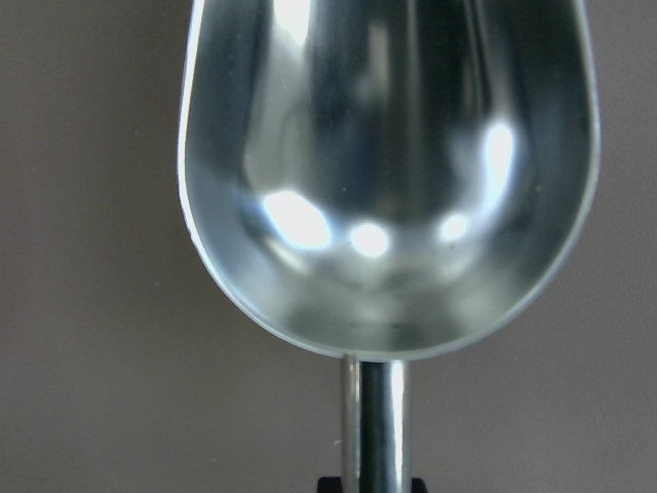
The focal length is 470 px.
**Question:** In this picture, how far from the camera is the point at x=292, y=321? No need to be exact. Say it as you would aloud.
**Answer:** Five inches

**Question:** In this picture, how far from the camera is the point at x=583, y=320? No need to be exact. Say it as you would aloud.
**Answer:** Six inches

**Question:** In this picture, how far from the camera is the point at x=297, y=67? No need to be exact. Say it as you would aloud.
**Answer:** Six inches

